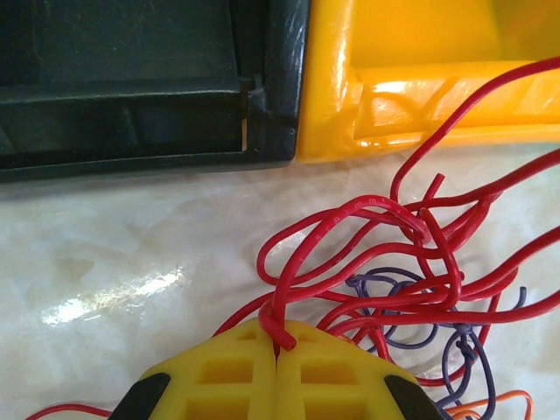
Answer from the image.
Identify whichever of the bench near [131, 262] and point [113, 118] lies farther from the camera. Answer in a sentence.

Between the bench near [131, 262] and point [113, 118], the one lying at greater depth is the bench near [131, 262].

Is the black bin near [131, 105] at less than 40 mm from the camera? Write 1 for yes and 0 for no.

0

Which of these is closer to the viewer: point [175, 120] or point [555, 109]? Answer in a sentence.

The nearer to the camera, of point [175, 120] and point [555, 109], is point [175, 120].

